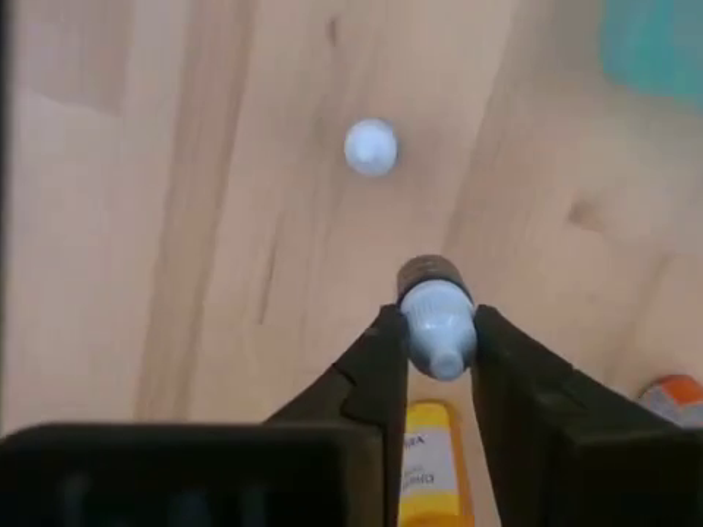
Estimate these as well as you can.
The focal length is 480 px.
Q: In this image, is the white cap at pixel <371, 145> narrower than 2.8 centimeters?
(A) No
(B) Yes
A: B
